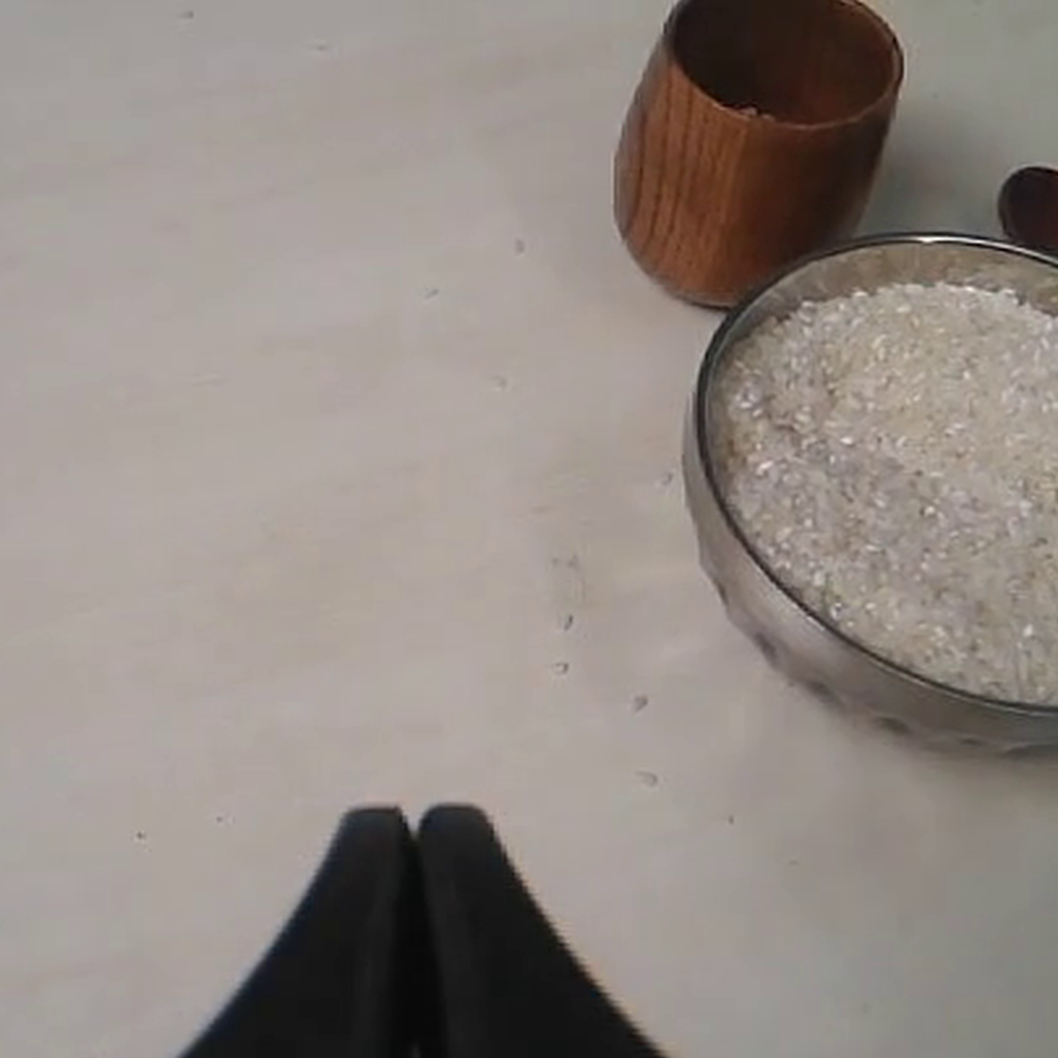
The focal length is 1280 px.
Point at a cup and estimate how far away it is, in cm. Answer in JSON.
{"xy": [743, 210], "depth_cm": 36.9}
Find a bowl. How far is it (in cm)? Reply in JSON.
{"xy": [795, 636], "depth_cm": 29.2}
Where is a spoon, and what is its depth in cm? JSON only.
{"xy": [1056, 215], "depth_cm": 44.0}
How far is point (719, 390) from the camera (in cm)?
32.7
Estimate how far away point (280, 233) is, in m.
0.429
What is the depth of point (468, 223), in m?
0.435
